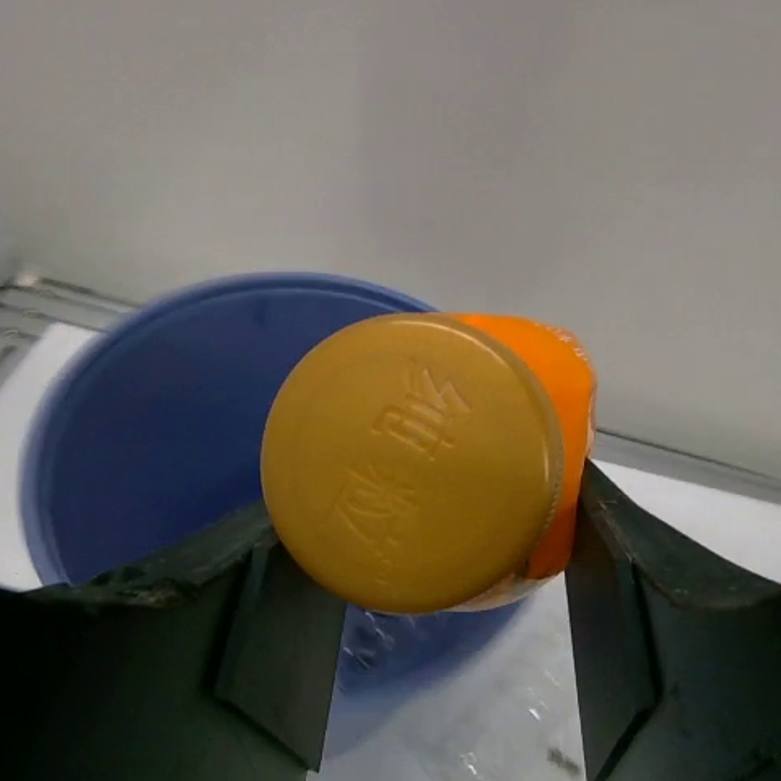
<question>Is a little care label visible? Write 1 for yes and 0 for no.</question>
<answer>0</answer>
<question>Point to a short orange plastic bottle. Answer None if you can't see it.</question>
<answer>column 430, row 448</answer>
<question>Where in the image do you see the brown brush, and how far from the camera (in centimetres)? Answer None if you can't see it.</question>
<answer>None</answer>
